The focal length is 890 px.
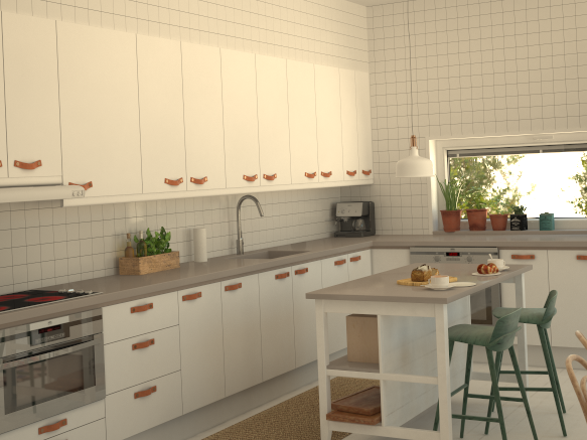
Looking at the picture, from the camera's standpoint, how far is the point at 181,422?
5.18 meters

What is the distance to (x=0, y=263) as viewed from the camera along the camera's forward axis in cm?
473

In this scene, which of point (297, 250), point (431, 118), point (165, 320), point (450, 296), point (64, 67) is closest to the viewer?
point (450, 296)

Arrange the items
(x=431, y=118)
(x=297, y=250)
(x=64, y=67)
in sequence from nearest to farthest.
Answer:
(x=64, y=67), (x=297, y=250), (x=431, y=118)

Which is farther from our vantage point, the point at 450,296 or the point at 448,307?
the point at 448,307

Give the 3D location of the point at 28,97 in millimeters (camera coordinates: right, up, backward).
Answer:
(-1298, 606, -4447)

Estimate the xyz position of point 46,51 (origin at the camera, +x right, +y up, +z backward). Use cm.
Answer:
(-124, 85, -454)

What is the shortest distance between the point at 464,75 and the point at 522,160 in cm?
84

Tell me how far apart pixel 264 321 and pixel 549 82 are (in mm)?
2949

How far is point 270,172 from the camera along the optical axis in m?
6.28

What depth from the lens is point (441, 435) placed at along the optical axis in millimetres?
4392

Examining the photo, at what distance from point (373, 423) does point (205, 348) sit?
3.94 feet

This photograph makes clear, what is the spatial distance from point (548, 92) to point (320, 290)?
3.06 m

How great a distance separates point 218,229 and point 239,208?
0.20 meters

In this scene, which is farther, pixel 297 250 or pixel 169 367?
pixel 297 250

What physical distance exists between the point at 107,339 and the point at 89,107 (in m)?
1.23

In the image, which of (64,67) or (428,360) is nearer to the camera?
(64,67)

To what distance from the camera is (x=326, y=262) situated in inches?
256

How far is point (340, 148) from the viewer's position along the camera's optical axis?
7158 millimetres

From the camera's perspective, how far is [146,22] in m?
5.19

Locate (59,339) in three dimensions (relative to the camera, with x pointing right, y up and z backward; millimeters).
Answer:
(-1093, -559, -4308)

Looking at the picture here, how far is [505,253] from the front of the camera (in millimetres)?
6517

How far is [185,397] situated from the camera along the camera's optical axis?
5.12 m
